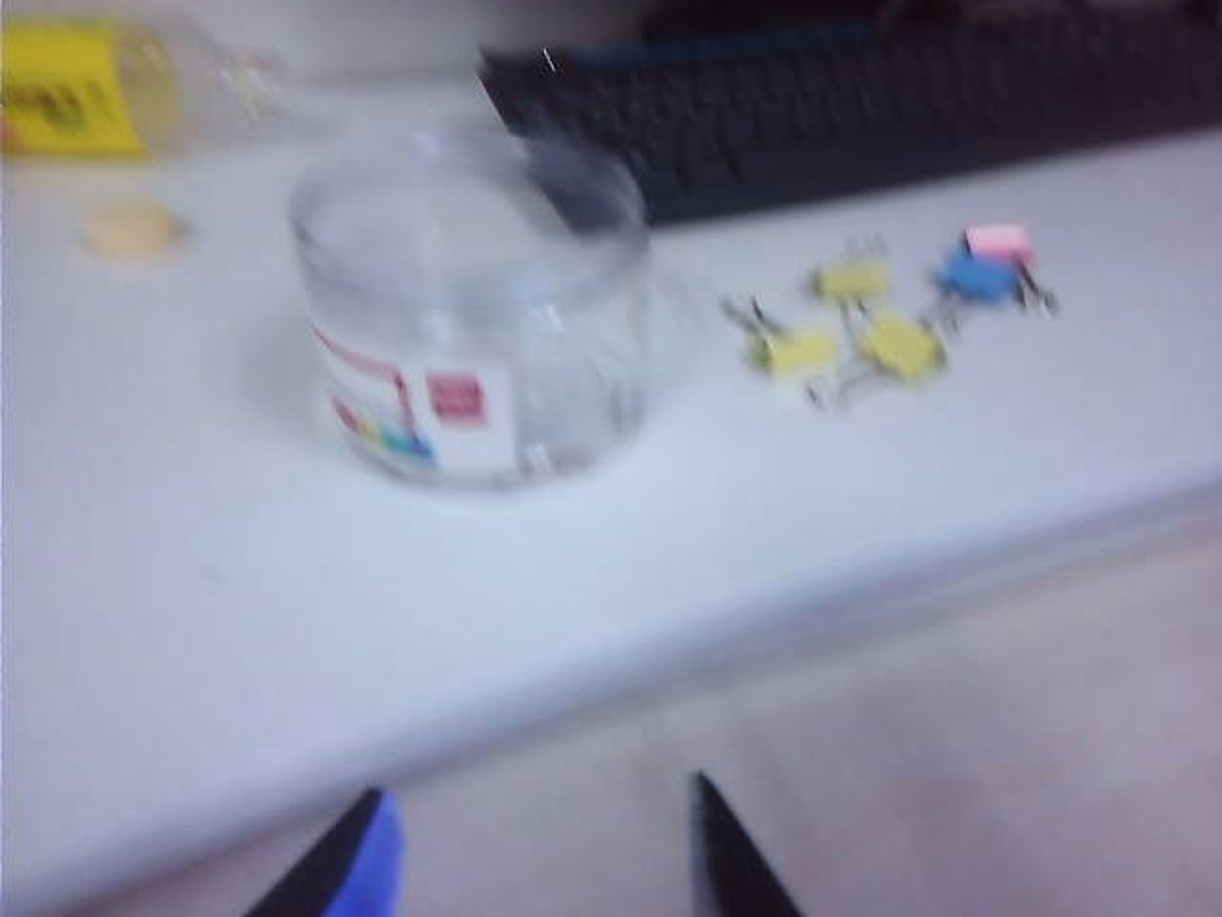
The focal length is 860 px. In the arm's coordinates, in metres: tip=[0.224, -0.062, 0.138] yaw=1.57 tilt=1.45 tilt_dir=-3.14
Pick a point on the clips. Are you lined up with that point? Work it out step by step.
Clips: pixel (898, 346)
Spot straight below the gripper: below the picture
Gap right in the picture ≈ 0.099 m
Gap up in the picture ≈ 0.212 m
Picture right, in the arm's axes = (cos(yaw), sin(yaw)) = (cos(1.57), sin(1.57)) = (0.001, 1.000)
Picture up, in the arm's axes = (-sin(yaw), cos(yaw)) = (-1.000, 0.001)
Move = gap right × picture right + gap up × picture up = 0.099 × (0.001, 1.000) + 0.212 × (-1.000, 0.001) = (-0.212, 0.099) m
Goal = tip + move = (0.224, -0.062) + (-0.212, 0.099) = (0.012, 0.037) m
Distance to move = √((-0.212)² + 0.099²) = 0.234 m
Lined up (within 0.02 m)? 0.234 ≥ 0.02, so no
